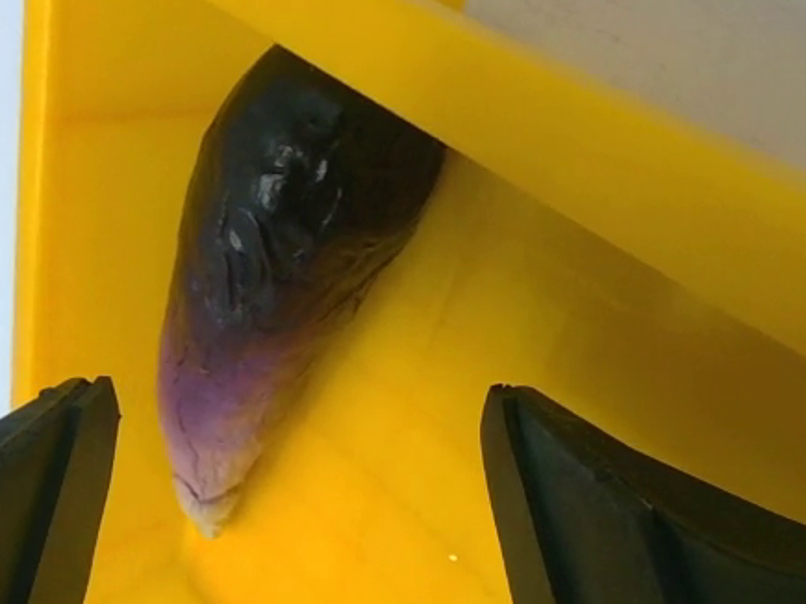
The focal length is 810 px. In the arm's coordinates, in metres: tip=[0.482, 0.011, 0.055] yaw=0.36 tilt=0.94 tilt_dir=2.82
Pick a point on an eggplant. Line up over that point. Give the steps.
Eggplant: at (317, 171)
Where the gripper would land: (442, 334)
Offset right in the image ~ 0.000 m
Offset up in the image ~ 0.040 m
Image right, in the arm's axes = (cos(yaw), sin(yaw)) = (cos(0.36), sin(0.36)) = (0.936, 0.352)
Image up, in the arm's axes = (-sin(yaw), cos(yaw)) = (-0.352, 0.936)
Move = offset right * image right + offset up * image up = 0.000 * (0.936, 0.352) + 0.040 * (-0.352, 0.936) = (-0.014, 0.037) m
Target = tip + move = (0.482, 0.011) + (-0.014, 0.037) = (0.468, 0.048) m
Distance to move = sqrt((-0.014)**2 + 0.037**2) = 0.040 m
Lined up to begin with (within 0.02 m)? 0.040 >= 0.02, so no
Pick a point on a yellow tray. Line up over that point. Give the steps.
Yellow tray: at (792, 343)
Where the gripper would land: (442, 334)
Offset right in the image ~ 0.082 m
Offset up in the image ~ 0.039 m
Image right, in the arm's axes = (cos(yaw), sin(yaw)) = (cos(0.36), sin(0.36)) = (0.936, 0.352)
Image up, in the arm's axes = (-sin(yaw), cos(yaw)) = (-0.352, 0.936)
Move = offset right * image right + offset up * image up = 0.082 * (0.936, 0.352) + 0.039 * (-0.352, 0.936) = (0.063, 0.065) m
Target = tip + move = (0.482, 0.011) + (0.063, 0.065) = (0.545, 0.076) m
Distance to move = sqrt(0.063**2 + 0.065**2) = 0.091 m
Lined up to begin with (within 0.02 m)? 0.091 >= 0.02, so no
